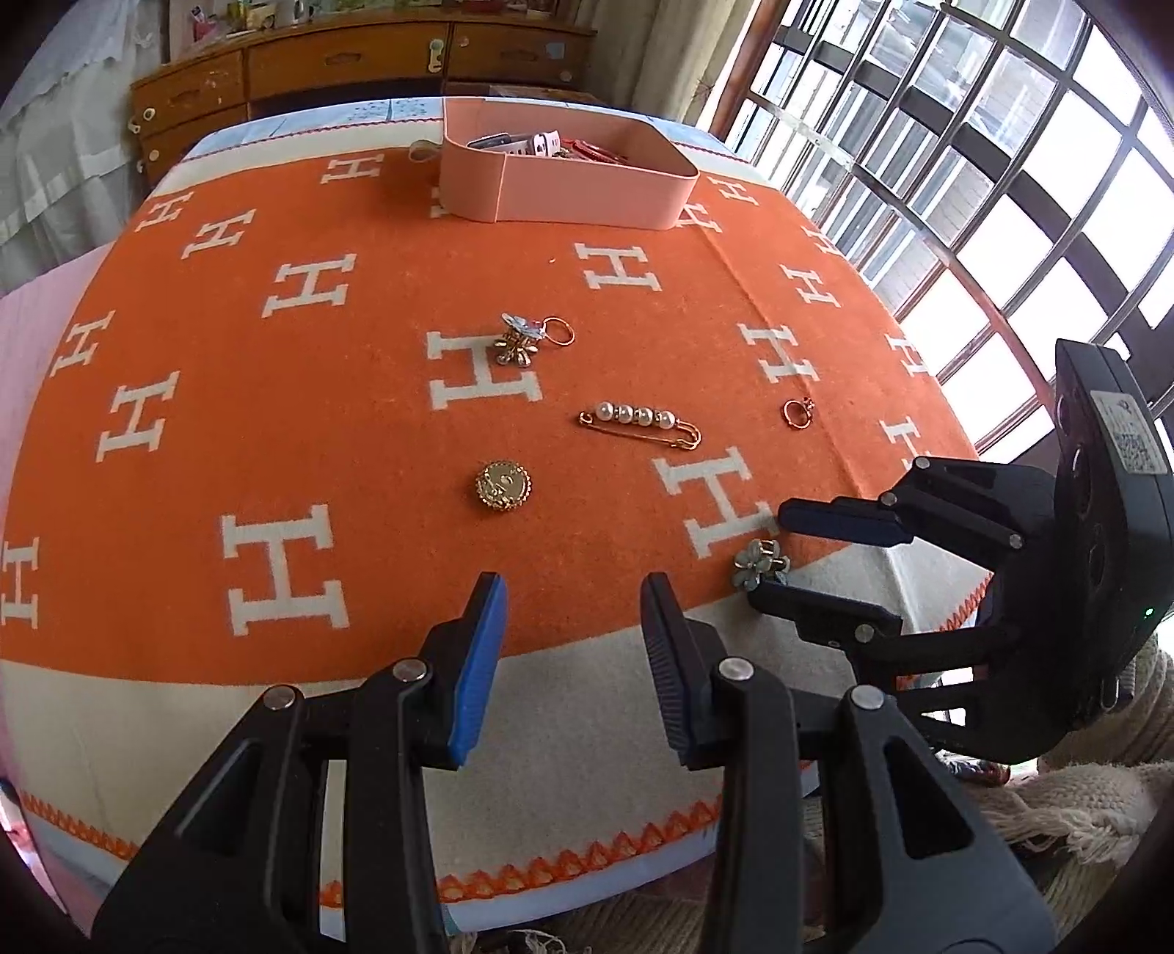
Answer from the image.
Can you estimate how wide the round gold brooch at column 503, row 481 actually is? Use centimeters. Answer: Approx. 1.9 centimeters
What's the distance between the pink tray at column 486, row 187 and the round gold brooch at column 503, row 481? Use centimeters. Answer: Approx. 18.1 centimeters
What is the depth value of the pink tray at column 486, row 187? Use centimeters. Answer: Approx. 22.5 centimeters
